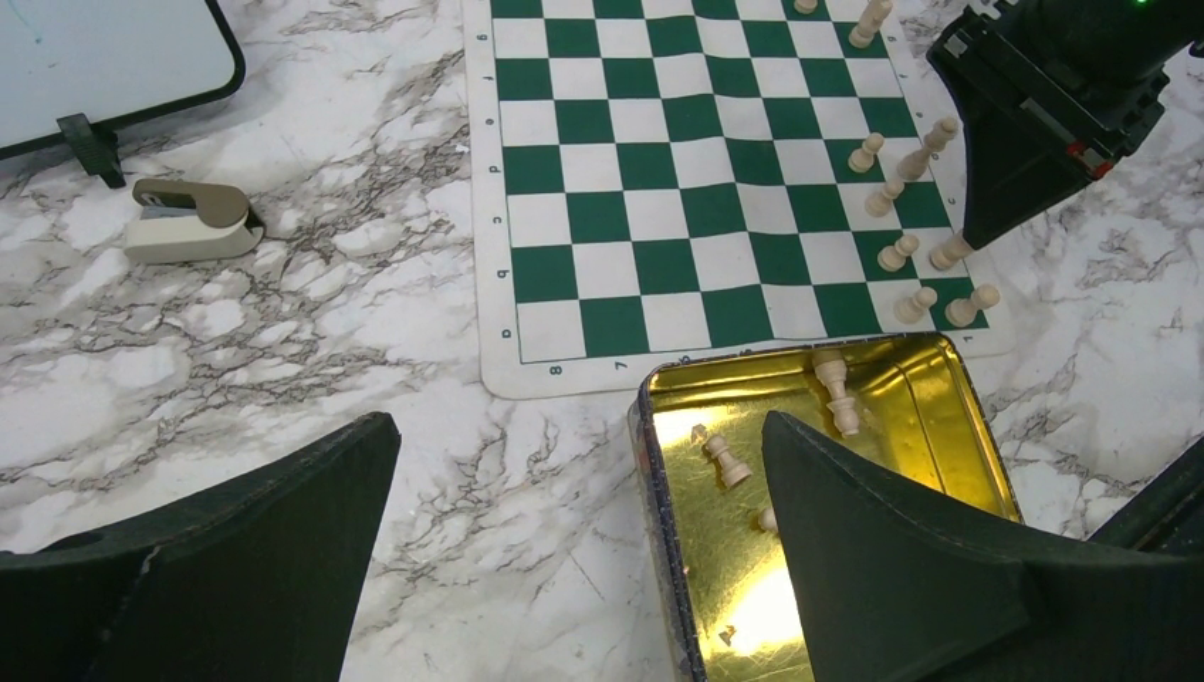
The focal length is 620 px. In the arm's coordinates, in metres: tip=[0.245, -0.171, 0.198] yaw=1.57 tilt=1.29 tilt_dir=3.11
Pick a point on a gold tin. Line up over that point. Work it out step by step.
Gold tin: pixel (713, 397)
Going straight down, the gripper lands at: (555, 528)
Error right in the picture ≈ 0.085 m
Error up in the picture ≈ 0.071 m
Picture right, in the arm's axes = (cos(yaw), sin(yaw)) = (cos(1.57), sin(1.57)) = (0.001, 1.000)
Picture up, in the arm's axes = (-sin(yaw), cos(yaw)) = (-1.000, 0.001)
Move = error right · picture right + error up · picture up = 0.085 · (0.001, 1.000) + 0.071 · (-1.000, 0.001) = (-0.071, 0.085) m
New position = tip + move = (0.245, -0.171) + (-0.071, 0.085) = (0.174, -0.086) m
Length of the move = √((-0.071)² + 0.085²) = 0.111 m
Already lined up (within 0.02 m)? 0.111 ≥ 0.02, so no
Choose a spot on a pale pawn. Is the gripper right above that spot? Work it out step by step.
Pale pawn: pixel (963, 309)
Going straight down, the gripper lands at: (555, 528)
Error right in the picture ≈ 0.248 m
Error up in the picture ≈ 0.131 m
Picture right, in the arm's axes = (cos(yaw), sin(yaw)) = (cos(1.57), sin(1.57)) = (0.001, 1.000)
Picture up, in the arm's axes = (-sin(yaw), cos(yaw)) = (-1.000, 0.001)
Move = error right · picture right + error up · picture up = 0.248 · (0.001, 1.000) + 0.131 · (-1.000, 0.001) = (-0.131, 0.248) m
New position = tip + move = (0.245, -0.171) + (-0.131, 0.248) = (0.114, 0.077) m
Length of the move = √((-0.131)² + 0.248²) = 0.280 m
Lined up (within 0.02 m)? 0.280 ≥ 0.02, so no
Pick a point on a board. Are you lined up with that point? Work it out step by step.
Board: pixel (679, 237)
Going straight down, the gripper lands at: (555, 528)
Error right in the picture ≈ 0.071 m
Error up in the picture ≈ 0.175 m
Picture right, in the arm's axes = (cos(yaw), sin(yaw)) = (cos(1.57), sin(1.57)) = (0.001, 1.000)
Picture up, in the arm's axes = (-sin(yaw), cos(yaw)) = (-1.000, 0.001)
Move = error right · picture right + error up · picture up = 0.071 · (0.001, 1.000) + 0.175 · (-1.000, 0.001) = (-0.175, 0.071) m
New position = tip + move = (0.245, -0.171) + (-0.175, 0.071) = (0.070, -0.100) m
Length of the move = √((-0.175)² + 0.071²) = 0.189 m
Lined up (within 0.02 m)? 0.189 ≥ 0.02, so no
